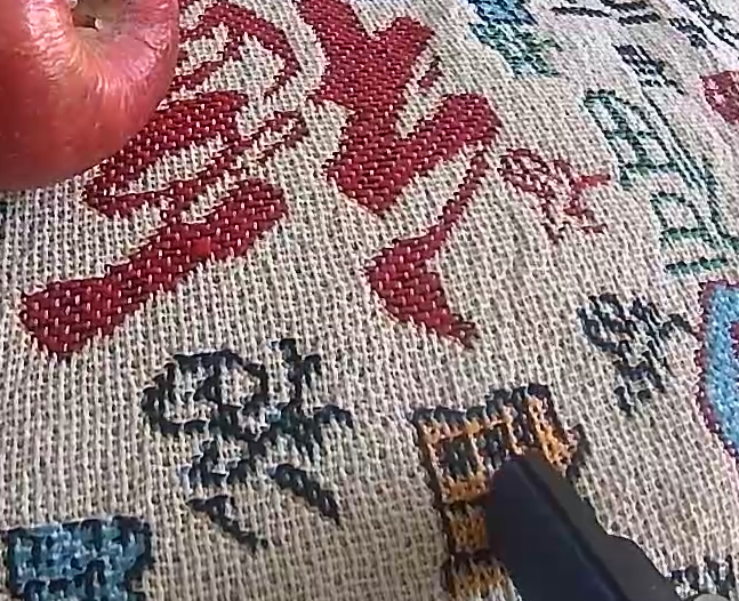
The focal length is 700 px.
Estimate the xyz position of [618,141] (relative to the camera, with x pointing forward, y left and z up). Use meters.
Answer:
(0.183, -0.071, 0.042)

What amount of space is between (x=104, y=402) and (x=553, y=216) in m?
0.107

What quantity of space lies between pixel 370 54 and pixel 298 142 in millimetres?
44

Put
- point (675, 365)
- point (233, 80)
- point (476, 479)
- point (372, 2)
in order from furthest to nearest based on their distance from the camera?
point (372, 2)
point (233, 80)
point (675, 365)
point (476, 479)

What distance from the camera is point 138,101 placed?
0.415 ft

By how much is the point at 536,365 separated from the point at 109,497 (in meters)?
0.083

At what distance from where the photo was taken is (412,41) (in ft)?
0.629

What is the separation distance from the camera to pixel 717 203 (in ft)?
0.588

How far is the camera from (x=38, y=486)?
0.338 ft

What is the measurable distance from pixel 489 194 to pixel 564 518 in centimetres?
8.6

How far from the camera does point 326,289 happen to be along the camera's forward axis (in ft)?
0.449

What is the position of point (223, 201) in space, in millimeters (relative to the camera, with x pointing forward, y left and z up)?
(145, 31, 21)

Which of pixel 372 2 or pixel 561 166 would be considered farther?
pixel 372 2

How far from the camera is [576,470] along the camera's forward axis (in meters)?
0.127

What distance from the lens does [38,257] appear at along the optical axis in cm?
12.8

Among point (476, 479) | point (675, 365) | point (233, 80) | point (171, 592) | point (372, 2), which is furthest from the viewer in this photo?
point (372, 2)

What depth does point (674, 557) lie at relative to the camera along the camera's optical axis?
119 mm

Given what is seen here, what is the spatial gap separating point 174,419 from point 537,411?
6.8 cm

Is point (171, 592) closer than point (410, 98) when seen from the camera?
Yes

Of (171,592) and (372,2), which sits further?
(372,2)

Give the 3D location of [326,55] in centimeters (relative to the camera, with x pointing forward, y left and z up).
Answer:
(18.0, 1.0, 6.5)

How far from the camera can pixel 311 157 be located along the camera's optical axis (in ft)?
0.513

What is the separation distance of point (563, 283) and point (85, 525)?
0.349 ft
